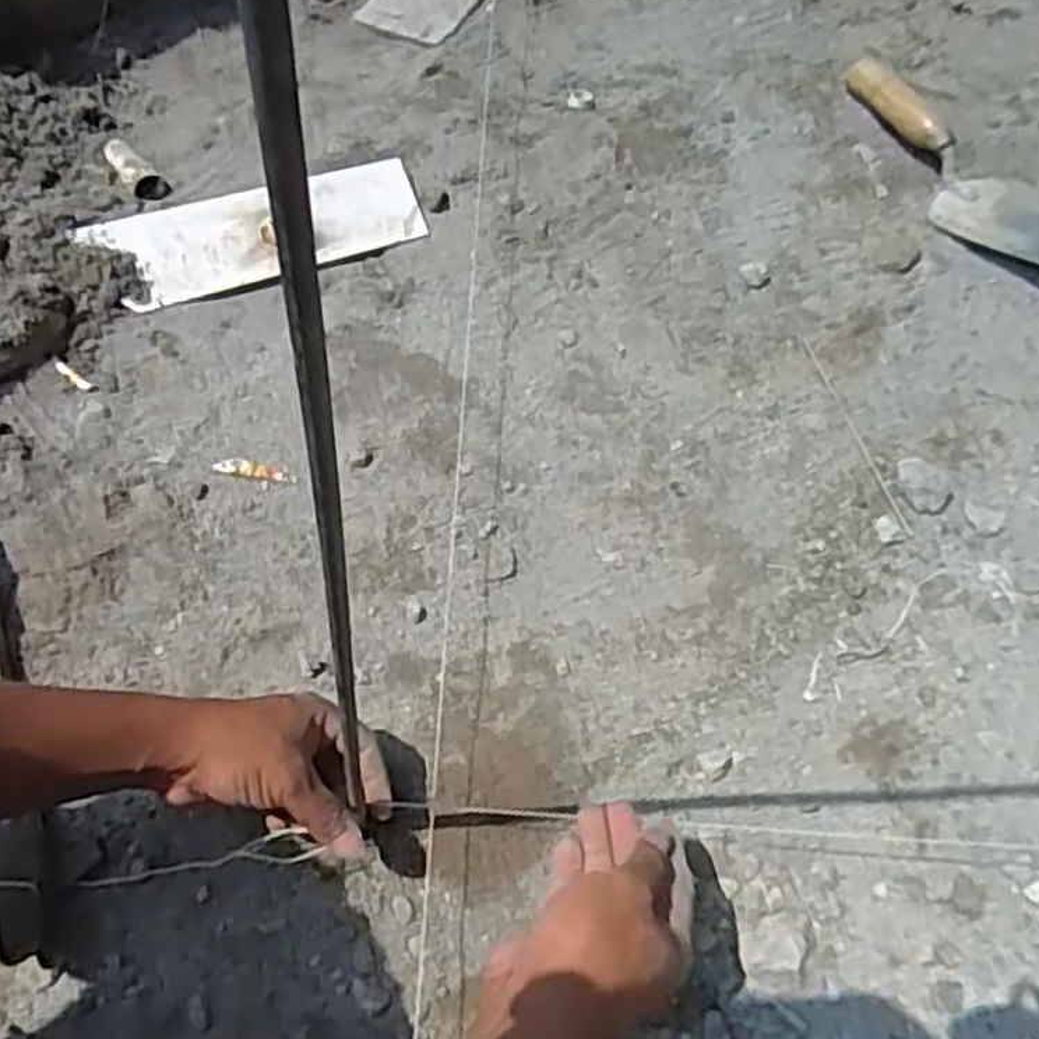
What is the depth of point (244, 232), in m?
0.856
